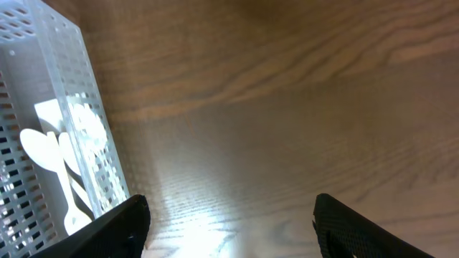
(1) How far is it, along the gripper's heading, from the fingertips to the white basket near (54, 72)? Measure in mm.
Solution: 143 millimetres
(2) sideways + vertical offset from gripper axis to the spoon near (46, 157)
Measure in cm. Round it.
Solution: 23 centimetres to the left and 8 centimetres down
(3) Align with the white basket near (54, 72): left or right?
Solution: left
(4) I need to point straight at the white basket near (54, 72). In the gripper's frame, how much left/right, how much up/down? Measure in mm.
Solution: 161 millimetres to the left and 30 millimetres up
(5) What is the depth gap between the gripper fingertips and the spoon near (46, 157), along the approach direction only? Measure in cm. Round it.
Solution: 18 centimetres
